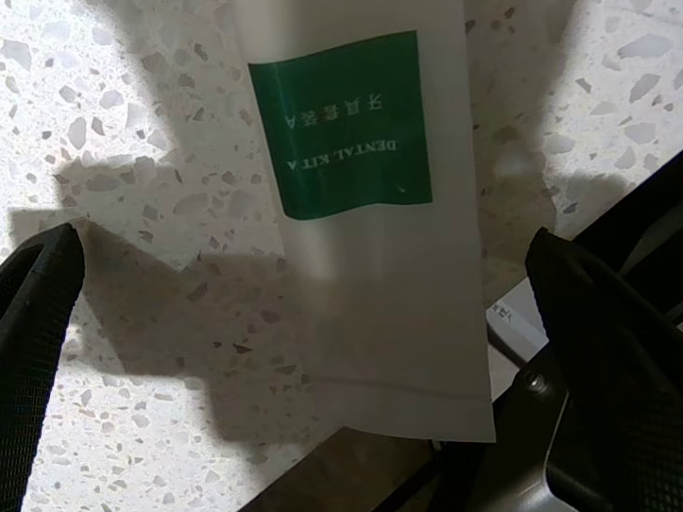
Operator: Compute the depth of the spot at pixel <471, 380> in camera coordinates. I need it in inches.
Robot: Estimated at 4.9 inches.
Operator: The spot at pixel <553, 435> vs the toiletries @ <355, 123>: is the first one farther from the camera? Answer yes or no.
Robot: Yes
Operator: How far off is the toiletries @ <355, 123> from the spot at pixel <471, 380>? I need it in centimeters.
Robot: Close to 5.7 centimeters.
